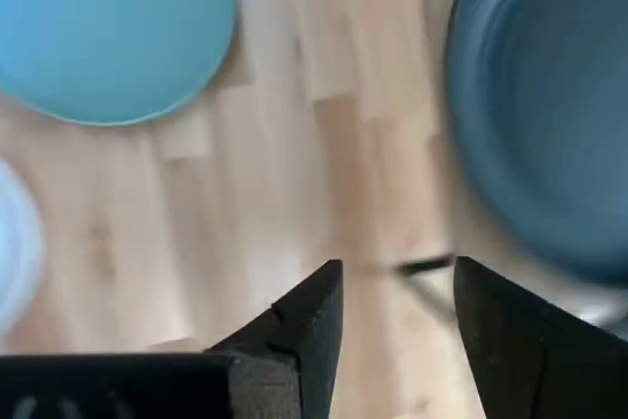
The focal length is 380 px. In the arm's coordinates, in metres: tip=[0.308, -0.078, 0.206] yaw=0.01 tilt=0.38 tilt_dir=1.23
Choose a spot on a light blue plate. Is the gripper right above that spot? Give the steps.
Light blue plate: at (105, 62)
Where the gripper would land: (344, 229)
Offset right in the image ≈ -0.185 m
Offset up in the image ≈ 0.131 m
Image right, in the arm's axes = (cos(yaw), sin(yaw)) = (cos(0.01), sin(0.01)) = (1.000, 0.010)
Image up, in the arm's axes = (-sin(yaw), cos(yaw)) = (-0.010, 1.000)
Move = offset right · image right + offset up · image up = -0.185 · (1.000, 0.010) + 0.131 · (-0.010, 1.000) = (-0.186, 0.129) m
New position = tip + move = (0.308, -0.078) + (-0.186, 0.129) = (0.122, 0.051) m
Distance to move = √((-0.186)² + 0.129²) = 0.226 m
Lined up (within 0.02 m)? 0.226 ≥ 0.02, so no
